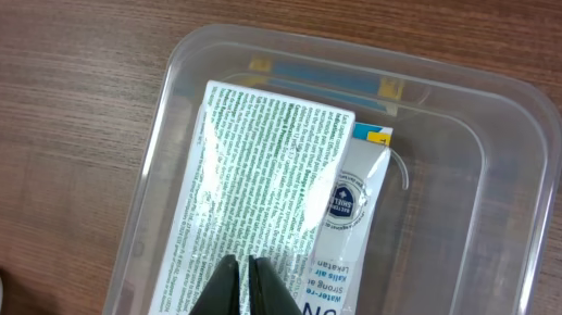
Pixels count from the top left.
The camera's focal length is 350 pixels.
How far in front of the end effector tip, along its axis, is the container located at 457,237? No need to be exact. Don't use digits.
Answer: Nine centimetres
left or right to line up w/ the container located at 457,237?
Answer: Right
